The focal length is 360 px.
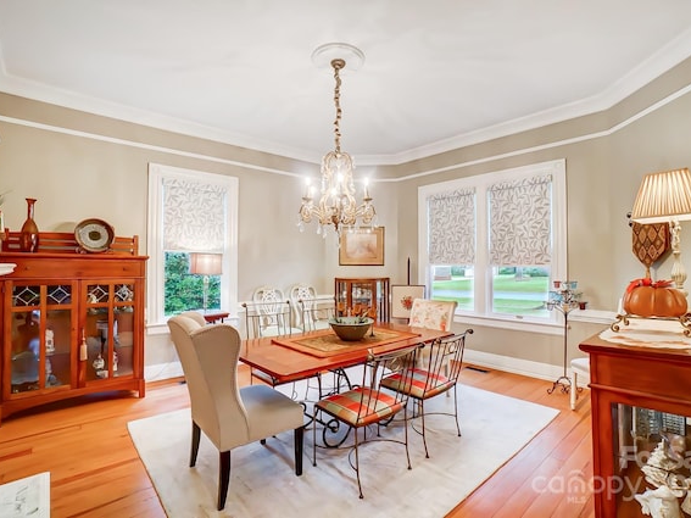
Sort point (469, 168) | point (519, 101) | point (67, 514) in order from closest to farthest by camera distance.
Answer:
1. point (67, 514)
2. point (519, 101)
3. point (469, 168)

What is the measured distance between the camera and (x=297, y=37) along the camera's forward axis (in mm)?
2668

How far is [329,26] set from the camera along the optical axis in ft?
8.35

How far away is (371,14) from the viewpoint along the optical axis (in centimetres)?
240

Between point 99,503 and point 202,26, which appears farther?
point 202,26

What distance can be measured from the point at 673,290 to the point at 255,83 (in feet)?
11.3

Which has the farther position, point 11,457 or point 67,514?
point 11,457

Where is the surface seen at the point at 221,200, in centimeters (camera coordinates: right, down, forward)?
(-160, -76, 469)

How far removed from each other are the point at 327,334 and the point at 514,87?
116 inches

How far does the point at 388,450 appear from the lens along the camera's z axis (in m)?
2.57

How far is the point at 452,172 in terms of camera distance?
194 inches

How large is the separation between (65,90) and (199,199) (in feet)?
5.18

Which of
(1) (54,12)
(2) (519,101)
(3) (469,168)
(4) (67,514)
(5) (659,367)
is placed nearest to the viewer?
(5) (659,367)

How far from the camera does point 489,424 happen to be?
9.71 feet

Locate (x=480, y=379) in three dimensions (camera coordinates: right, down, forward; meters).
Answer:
(1.57, 1.40, 4.09)

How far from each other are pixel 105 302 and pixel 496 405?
3.88 metres

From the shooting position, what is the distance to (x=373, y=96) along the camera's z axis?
142 inches

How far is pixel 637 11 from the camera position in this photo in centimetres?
236

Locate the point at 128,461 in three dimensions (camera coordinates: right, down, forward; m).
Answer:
(-1.48, 1.39, 2.50)

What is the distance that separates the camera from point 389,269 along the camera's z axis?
5.56 m

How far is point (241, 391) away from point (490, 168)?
3.87 metres

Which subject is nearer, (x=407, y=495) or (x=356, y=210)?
(x=407, y=495)

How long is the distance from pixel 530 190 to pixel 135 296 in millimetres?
4486
